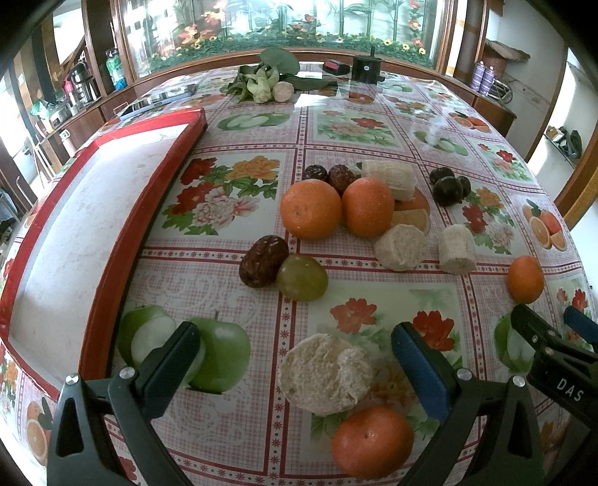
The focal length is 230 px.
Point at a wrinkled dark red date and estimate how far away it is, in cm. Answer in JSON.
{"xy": [262, 266], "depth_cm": 11.3}
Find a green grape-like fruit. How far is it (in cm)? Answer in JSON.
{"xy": [302, 277], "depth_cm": 10.9}
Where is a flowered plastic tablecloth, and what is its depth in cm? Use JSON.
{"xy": [239, 423], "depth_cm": 8.6}
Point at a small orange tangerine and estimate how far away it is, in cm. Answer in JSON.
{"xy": [372, 441], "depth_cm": 6.2}
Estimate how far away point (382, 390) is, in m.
0.095
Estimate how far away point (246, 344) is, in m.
0.108
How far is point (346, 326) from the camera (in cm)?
11.3
